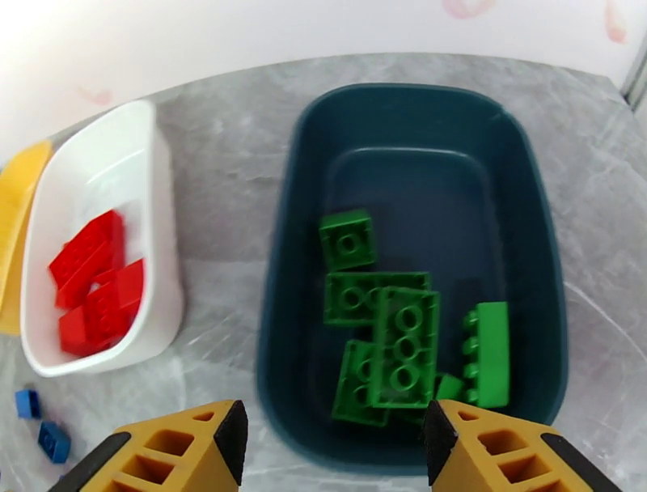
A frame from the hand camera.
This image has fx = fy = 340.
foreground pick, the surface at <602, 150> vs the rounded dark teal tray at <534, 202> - The rounded dark teal tray at <534, 202>
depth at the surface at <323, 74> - 33 cm
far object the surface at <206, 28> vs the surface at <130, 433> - The surface at <206, 28>
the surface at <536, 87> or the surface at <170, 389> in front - The surface at <170, 389>
